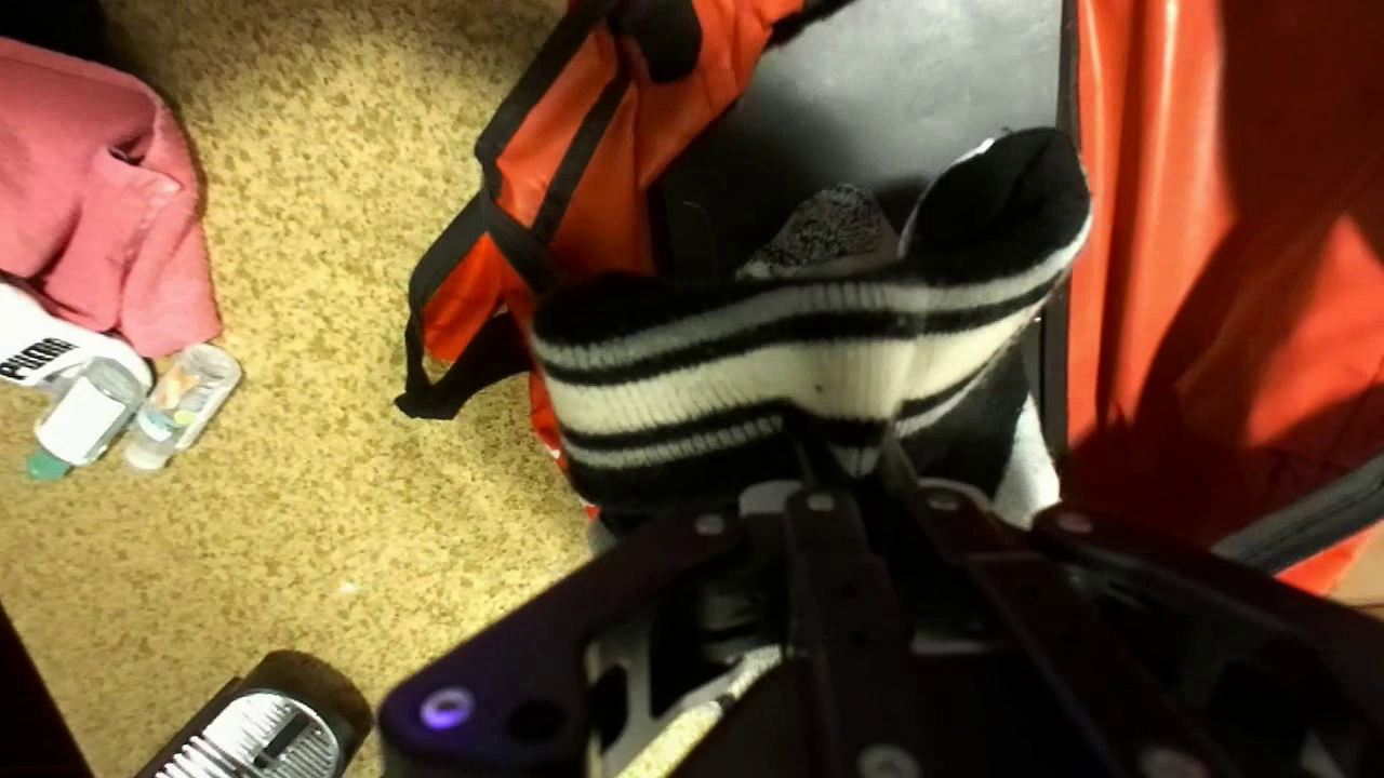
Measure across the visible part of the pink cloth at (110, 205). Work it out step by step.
Actual span ~ 15.1 cm
Opposite edges: (110, 68), (110, 330)
Span in the image = 330 - 68 = 262 px
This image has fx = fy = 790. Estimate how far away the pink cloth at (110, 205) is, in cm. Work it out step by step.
Distance = focal length * actual span / span in the image = 790 * 15.1 / 262 = 45.5 cm
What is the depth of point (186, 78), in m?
0.456
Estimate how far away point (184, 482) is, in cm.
54.9
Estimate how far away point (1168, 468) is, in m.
0.404
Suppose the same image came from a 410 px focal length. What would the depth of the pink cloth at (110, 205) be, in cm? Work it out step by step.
Distance = focal length * actual span / span in the image = 410 * 15.1 / 262 = 23.6 cm
